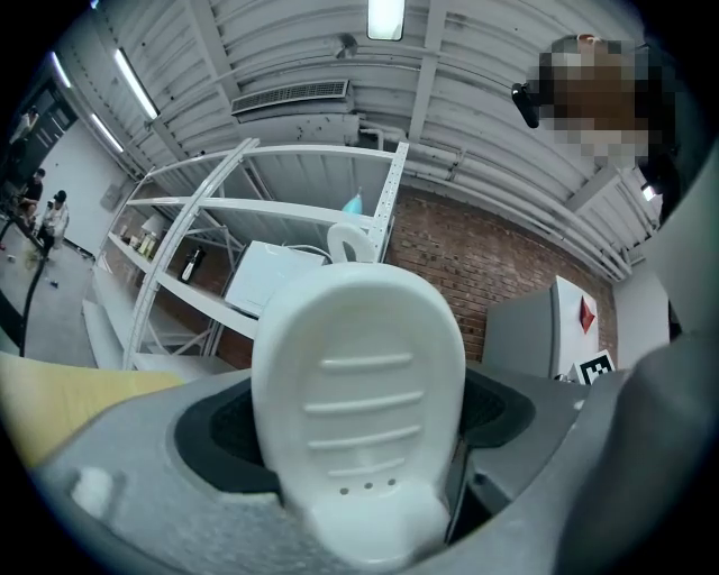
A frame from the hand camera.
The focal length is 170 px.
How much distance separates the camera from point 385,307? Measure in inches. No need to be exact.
3in
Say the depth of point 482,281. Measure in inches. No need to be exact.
45in
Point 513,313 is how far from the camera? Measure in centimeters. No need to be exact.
75cm
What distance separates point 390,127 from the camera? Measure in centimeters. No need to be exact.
111cm
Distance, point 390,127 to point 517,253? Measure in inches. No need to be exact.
62in
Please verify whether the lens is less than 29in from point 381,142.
No
